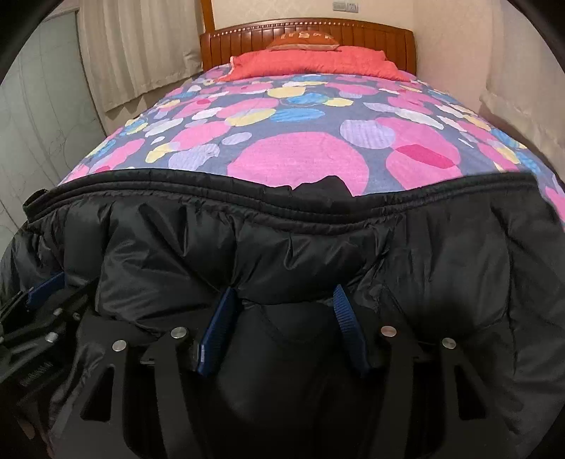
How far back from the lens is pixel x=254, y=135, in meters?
~0.293 m
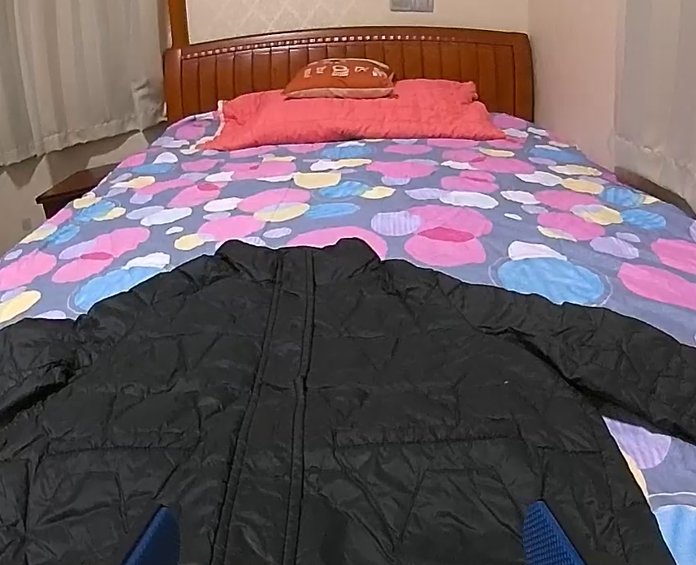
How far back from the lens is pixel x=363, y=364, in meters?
~0.454 m
